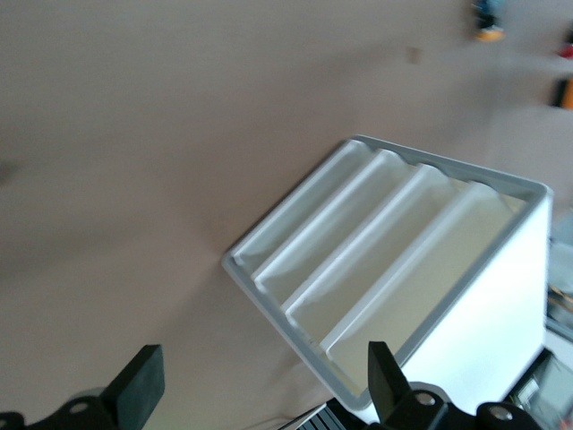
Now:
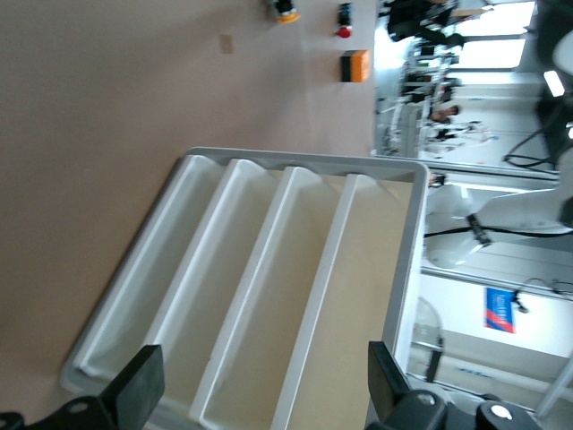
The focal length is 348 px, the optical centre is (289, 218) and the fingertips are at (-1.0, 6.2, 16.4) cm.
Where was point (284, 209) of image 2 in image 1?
[407, 196]
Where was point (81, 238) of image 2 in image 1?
[259, 176]
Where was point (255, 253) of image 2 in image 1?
[366, 220]
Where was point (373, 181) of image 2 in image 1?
[494, 192]
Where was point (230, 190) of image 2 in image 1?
[371, 172]
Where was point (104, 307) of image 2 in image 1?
[257, 227]
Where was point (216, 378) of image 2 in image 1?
[304, 293]
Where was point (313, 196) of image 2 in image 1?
[439, 194]
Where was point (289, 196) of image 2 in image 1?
[416, 188]
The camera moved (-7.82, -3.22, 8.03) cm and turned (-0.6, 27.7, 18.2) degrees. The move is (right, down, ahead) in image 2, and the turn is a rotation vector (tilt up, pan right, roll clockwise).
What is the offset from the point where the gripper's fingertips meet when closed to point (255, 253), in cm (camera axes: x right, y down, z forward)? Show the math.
In image 1: (366, 220)
Lens distortion: small
With the camera's turn undone = (366, 220) rotated by (0.6, -27.7, -18.2) degrees = (193, 219)
Shift in x = 193 - 255 = -62 px
Pixels from centre = 193 - 289 = -96 px
Depth = (focal length × move right - pixels from centre × move ahead) / shift = (348 × (-7.82) - (-96) × 8.03) / (-62) = (-2721.36 - (-770.88)) / (-62) = -1950.48 / (-62) = 31.5 cm
Right of the camera = (x - centre x) × depth / focal length = (255 - 289) × 31.5 / 348 = -3.1 cm
Down from the camera = (y - centre y) × depth / focal length = (253 - 218) × 31.5 / 348 = 3.2 cm
Offset = (right, down, depth) - fingertips = (-3.1, 3.2, 31.5) - (-1.0, 6.2, 16.4) = (-2.1, -3.0, 15.1) cm
Between the fingers? no
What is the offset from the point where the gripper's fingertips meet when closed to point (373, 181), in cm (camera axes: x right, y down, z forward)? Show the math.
In image 1: (494, 192)
Lens distortion: small
With the camera's turn undone = (494, 192) rotated by (0.6, -27.7, -18.2) degrees = (293, 162)
Shift in x = 293 - 373 = -80 px
Pixels from centre = 293 - 289 = 4 px
Depth = (focal length × move right - pixels from centre × move ahead) / shift = (348 × (-7.82) - 4 × 8.03) / (-80) = (-2721.36 - 32.12) / (-80) = -2753.48 / (-80) = 34.4 cm
Right of the camera = (x - centre x) × depth / focal length = (373 - 289) × 34.4 / 348 = 8.3 cm
Down from the camera = (y - centre y) × depth / focal length = (181 - 218) × 34.4 / 348 = -3.7 cm
Offset = (right, down, depth) - fingertips = (8.3, -3.7, 34.4) - (-1.0, 6.2, 16.4) = (9.3, -9.9, 18.0) cm
Between the fingers? no
